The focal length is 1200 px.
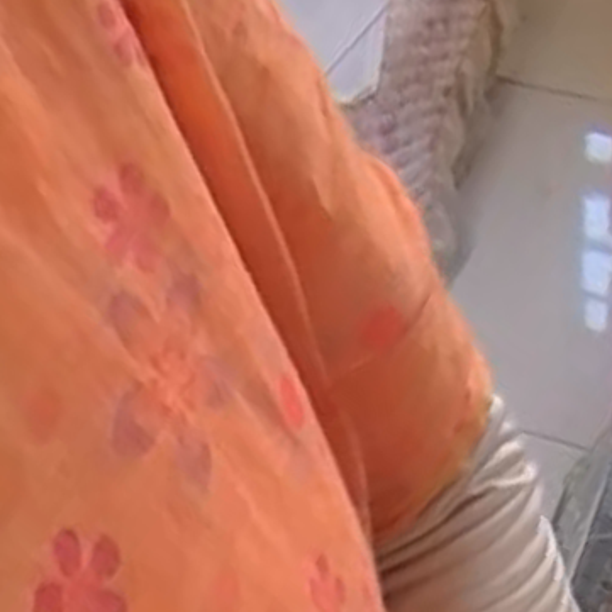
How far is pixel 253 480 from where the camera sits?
0.217 meters

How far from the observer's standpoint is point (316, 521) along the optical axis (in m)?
0.228

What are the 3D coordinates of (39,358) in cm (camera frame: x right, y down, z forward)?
(-4.1, 0.8, 19.1)

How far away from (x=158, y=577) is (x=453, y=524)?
0.478 ft

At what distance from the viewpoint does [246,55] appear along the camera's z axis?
252 mm

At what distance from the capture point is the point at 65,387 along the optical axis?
0.193 meters

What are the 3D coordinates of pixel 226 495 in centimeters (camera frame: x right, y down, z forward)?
(-1.4, 3.3, 21.1)

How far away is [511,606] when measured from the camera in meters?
0.323

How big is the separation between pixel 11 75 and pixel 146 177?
2.8 cm

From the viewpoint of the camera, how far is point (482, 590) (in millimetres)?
323

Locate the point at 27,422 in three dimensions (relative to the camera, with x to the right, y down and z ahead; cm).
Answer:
(-4.2, 1.8, 18.9)

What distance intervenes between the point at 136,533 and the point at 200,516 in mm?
13

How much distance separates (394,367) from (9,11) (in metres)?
0.121

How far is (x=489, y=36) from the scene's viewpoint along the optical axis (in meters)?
1.763

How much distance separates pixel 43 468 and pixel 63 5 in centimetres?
7.6

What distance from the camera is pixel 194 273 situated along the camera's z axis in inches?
8.64

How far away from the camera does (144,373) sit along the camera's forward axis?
0.668 feet
